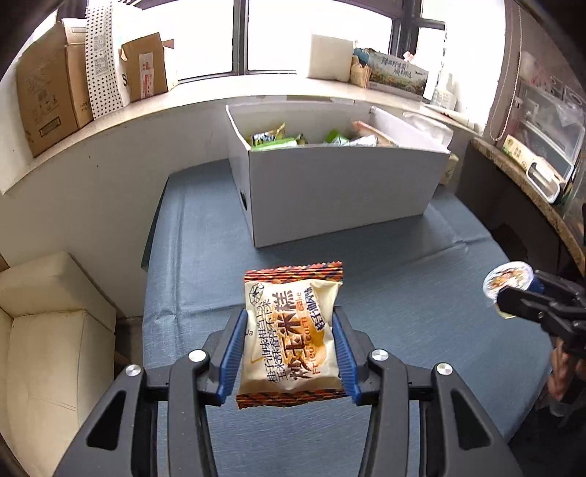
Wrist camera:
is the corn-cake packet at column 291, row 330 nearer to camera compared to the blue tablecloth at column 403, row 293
Yep.

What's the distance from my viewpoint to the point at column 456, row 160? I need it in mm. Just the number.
357

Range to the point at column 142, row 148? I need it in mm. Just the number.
316

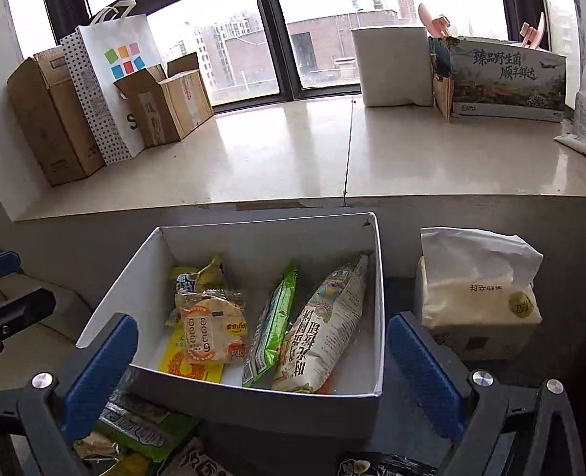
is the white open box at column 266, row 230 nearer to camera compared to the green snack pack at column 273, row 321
Nope.

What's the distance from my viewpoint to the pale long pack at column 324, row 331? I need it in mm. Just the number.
275

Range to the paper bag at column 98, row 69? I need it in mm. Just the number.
537

